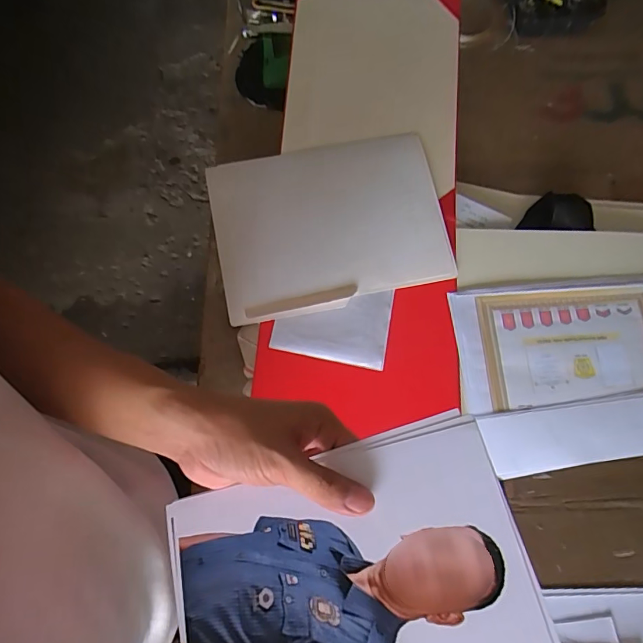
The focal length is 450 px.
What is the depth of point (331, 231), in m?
0.610
